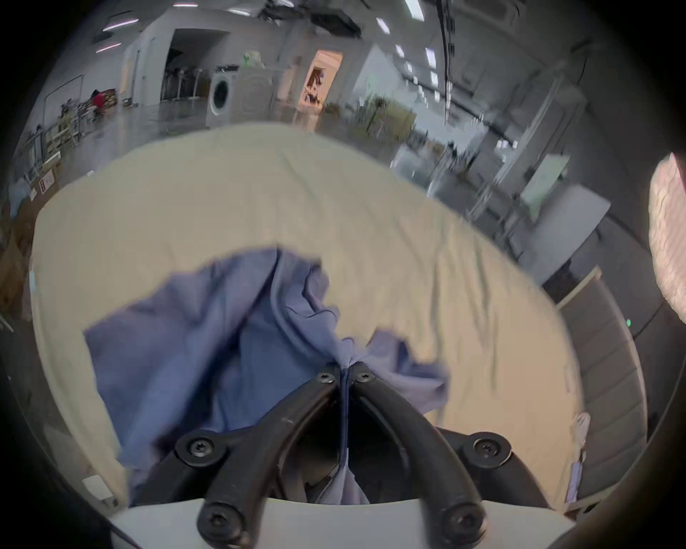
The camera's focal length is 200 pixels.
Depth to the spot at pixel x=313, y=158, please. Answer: I'd say 590 mm.
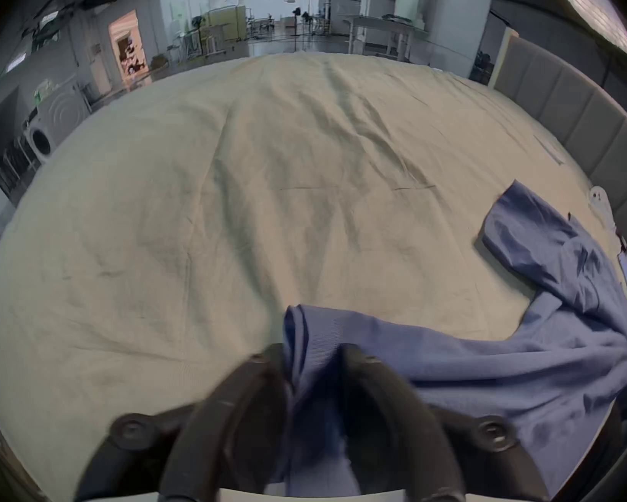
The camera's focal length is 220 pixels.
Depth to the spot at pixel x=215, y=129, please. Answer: I'd say 236 mm.
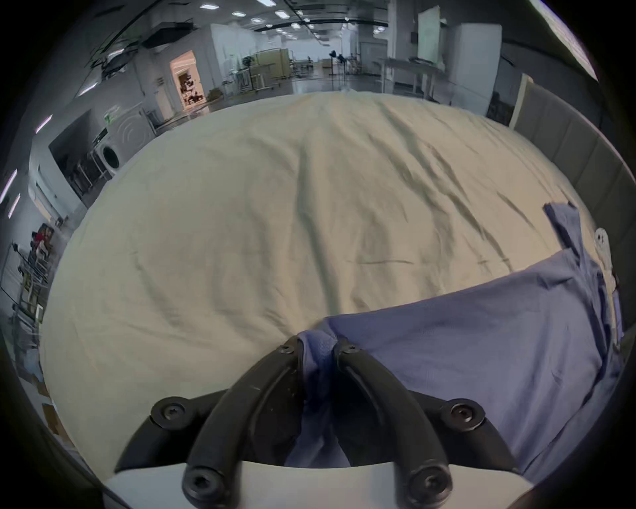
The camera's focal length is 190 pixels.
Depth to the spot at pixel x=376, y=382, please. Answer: I'd say 60 mm.
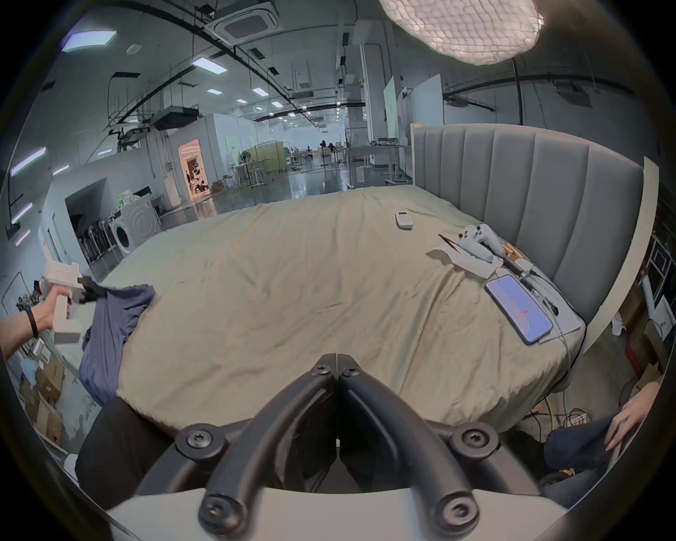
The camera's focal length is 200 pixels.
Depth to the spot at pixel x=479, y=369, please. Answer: I'd say 214 mm.
